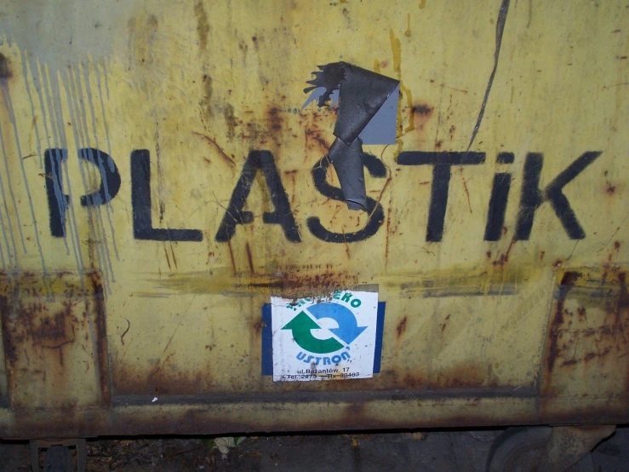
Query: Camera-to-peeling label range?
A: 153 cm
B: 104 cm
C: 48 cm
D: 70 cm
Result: A
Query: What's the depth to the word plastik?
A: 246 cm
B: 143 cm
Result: B
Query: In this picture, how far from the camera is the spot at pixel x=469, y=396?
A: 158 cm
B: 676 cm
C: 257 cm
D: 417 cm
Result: A
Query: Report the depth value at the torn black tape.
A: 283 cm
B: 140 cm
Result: B
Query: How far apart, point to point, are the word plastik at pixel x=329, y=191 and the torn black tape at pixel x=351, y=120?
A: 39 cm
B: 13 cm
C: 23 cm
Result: B
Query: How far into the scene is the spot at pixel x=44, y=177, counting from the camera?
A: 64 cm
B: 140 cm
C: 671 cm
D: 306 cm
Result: B
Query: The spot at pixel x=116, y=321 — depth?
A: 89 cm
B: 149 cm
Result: B
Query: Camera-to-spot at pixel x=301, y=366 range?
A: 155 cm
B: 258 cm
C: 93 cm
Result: A
